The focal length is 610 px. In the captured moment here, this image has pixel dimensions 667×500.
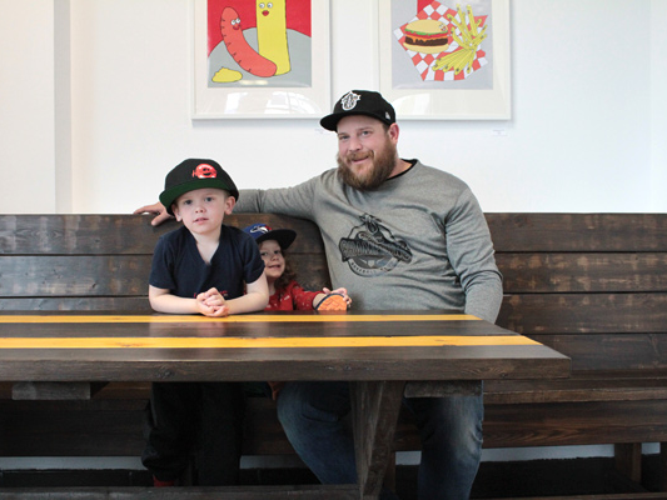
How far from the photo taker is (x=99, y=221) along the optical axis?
216 centimetres

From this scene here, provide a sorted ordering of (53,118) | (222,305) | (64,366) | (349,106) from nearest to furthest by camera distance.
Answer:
(64,366)
(222,305)
(349,106)
(53,118)

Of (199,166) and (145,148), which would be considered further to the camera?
(145,148)

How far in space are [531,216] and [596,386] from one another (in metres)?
0.69

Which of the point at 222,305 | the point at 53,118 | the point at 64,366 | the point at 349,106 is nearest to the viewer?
the point at 64,366

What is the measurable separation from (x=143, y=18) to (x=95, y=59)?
0.88 feet

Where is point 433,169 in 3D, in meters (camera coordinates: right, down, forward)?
(0.35, -0.28, 2.11)

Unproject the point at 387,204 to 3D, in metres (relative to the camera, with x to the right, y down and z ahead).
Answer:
(0.18, -0.15, 2.03)

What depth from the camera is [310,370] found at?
100 cm

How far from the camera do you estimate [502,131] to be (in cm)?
269

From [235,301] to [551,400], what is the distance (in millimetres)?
975

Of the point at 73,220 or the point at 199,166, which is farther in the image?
the point at 73,220

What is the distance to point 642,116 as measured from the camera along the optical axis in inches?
107

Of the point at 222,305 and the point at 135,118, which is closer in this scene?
the point at 222,305

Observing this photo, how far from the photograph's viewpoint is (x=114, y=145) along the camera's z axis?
260 centimetres

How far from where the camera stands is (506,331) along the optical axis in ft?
4.17

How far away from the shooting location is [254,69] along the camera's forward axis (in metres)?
2.56

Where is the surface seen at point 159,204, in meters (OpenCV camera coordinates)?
(-0.63, -0.17, 2.20)

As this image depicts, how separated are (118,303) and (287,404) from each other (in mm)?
835

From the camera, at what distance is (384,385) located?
1134 millimetres

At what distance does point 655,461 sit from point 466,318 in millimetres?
1522

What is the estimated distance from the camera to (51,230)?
7.09ft

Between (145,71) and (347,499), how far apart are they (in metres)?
1.98
